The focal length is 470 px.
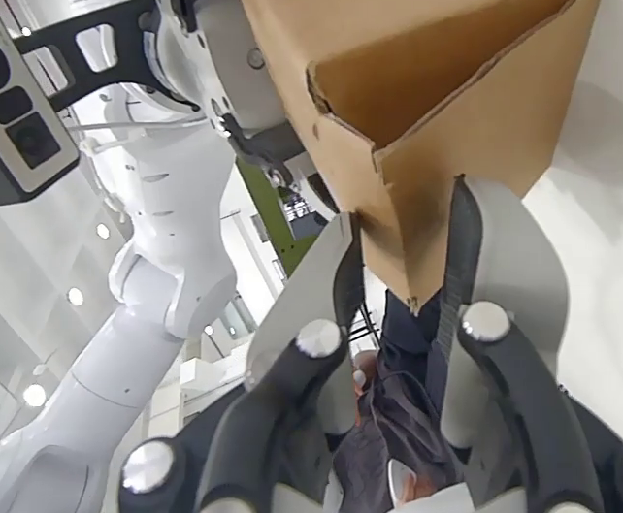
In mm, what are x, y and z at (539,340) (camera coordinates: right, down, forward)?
(43, 17, 83)

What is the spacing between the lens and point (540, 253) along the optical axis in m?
0.089

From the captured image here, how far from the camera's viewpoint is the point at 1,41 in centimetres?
19.2

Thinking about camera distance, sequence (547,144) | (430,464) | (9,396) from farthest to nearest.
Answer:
(9,396) → (430,464) → (547,144)

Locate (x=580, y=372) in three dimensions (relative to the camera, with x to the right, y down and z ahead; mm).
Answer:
(131, 60, 212)

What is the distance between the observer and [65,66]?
22.4 centimetres

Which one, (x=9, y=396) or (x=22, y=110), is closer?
(x=22, y=110)

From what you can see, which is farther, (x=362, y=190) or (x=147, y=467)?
(x=362, y=190)

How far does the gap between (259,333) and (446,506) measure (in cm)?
41.9

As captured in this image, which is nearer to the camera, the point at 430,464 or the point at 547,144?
the point at 547,144

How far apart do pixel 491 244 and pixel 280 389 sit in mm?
50

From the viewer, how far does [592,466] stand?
2.29 inches

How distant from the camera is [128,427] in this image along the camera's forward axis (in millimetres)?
589

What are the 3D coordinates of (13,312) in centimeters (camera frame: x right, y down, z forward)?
(-309.2, 56.5, 549.3)

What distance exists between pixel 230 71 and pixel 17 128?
0.083 metres

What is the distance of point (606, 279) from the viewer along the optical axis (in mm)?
153

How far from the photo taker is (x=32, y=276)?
19.393 feet

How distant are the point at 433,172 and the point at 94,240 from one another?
7.569 m

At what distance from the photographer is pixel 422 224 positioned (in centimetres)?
11.9

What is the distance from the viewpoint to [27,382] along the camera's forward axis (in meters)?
5.463

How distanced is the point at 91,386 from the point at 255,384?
540 mm

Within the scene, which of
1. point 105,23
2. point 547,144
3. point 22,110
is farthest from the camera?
point 105,23

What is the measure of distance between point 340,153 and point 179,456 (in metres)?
0.069
